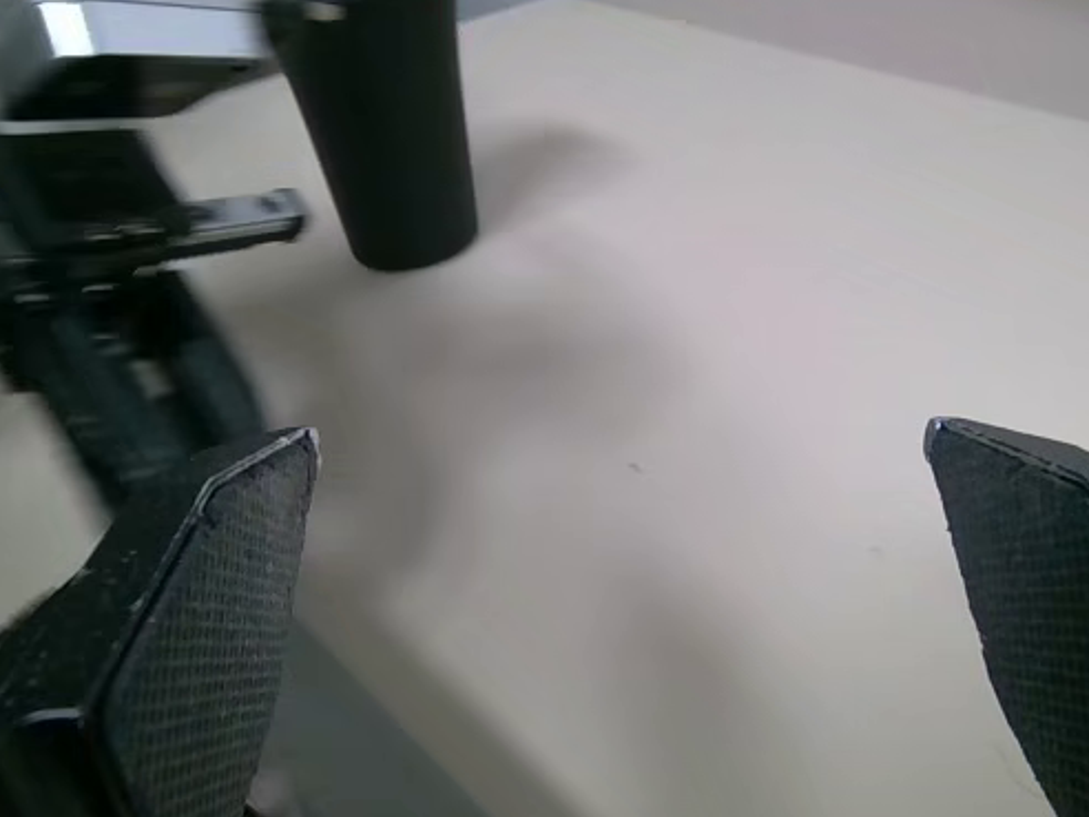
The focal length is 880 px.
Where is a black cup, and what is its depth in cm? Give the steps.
Pixel: (403, 189)
Opposite edges: (307, 119), (461, 104)
Apparent span = √((461 - 307)² + (119 - 104)²) = 155 px
True span ≈ 6.5 cm
Depth = focal length · true span / apparent span = 880 · 6.5 / 155 = 36.9 cm
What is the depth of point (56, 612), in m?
0.06
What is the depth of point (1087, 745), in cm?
7.2
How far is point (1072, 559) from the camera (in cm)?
7.4
